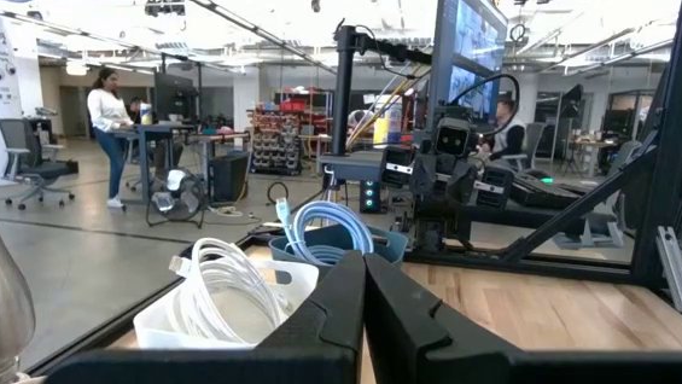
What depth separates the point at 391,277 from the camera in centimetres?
8.8

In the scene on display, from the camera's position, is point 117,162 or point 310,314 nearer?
point 310,314

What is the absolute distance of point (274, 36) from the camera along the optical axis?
4.39 m

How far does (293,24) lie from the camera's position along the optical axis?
173.53 inches

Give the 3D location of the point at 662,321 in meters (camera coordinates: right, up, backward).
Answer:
(0.399, -0.162, -0.492)

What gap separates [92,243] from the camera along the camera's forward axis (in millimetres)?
2606

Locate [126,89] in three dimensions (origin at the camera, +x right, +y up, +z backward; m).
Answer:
(-2.523, 1.197, -4.501)

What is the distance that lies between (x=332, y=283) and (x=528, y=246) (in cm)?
64.0

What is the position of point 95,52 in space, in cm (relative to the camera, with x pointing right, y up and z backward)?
(-283.9, 161.5, -442.5)

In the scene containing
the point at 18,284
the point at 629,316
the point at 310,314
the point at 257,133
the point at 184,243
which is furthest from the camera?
the point at 257,133

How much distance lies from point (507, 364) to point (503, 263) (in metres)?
0.66

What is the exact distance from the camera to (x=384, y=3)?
166.17 inches

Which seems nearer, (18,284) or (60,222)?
(18,284)

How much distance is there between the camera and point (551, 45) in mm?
4121

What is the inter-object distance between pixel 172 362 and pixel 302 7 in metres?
4.77

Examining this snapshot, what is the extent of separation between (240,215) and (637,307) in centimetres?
290.9

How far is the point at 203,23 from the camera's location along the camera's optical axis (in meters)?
4.36

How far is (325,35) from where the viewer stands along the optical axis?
4.44m

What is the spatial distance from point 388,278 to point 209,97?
4.89 metres

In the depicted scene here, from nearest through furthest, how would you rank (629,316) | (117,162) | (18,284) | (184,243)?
(18,284), (629,316), (184,243), (117,162)

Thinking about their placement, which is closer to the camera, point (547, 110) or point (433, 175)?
point (433, 175)

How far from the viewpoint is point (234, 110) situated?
4.62 m

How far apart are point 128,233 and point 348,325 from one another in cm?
313.4
